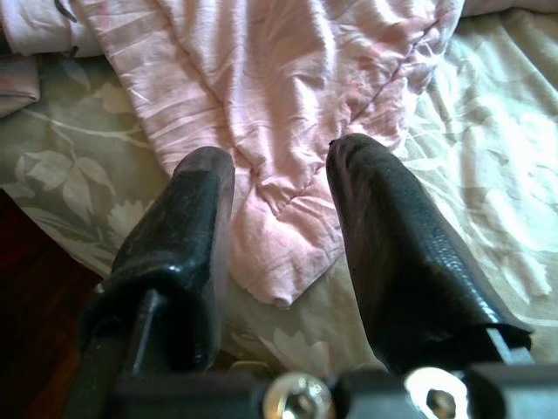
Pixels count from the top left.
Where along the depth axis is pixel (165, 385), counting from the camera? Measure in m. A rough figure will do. 0.05m
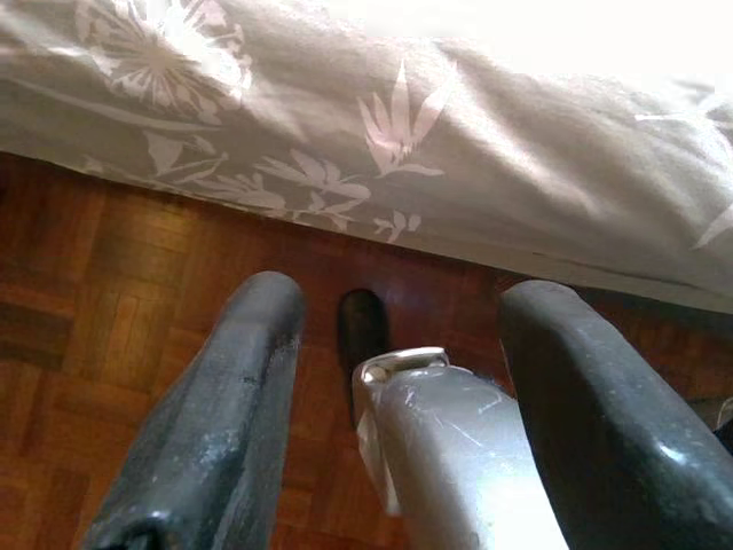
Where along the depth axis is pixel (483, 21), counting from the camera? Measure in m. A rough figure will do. 0.22m
